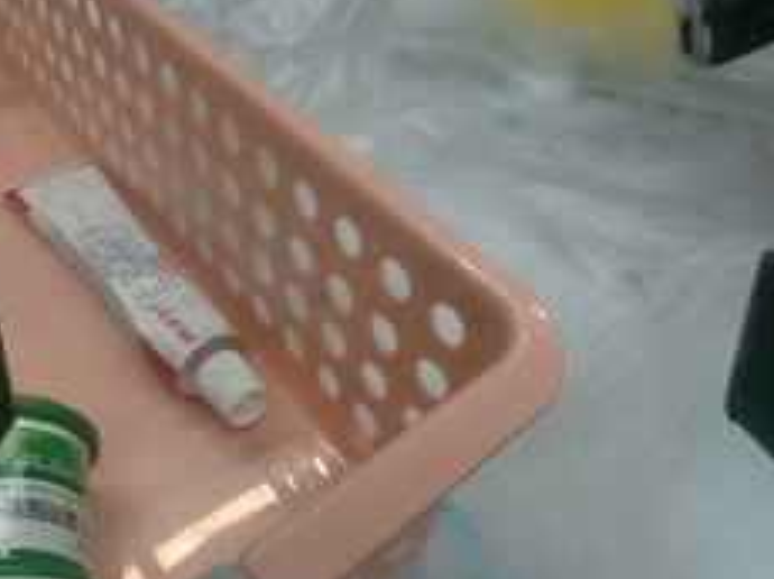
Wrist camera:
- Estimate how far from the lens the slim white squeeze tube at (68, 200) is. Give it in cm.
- 24.1 cm
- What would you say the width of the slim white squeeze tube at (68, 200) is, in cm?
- 2.1 cm
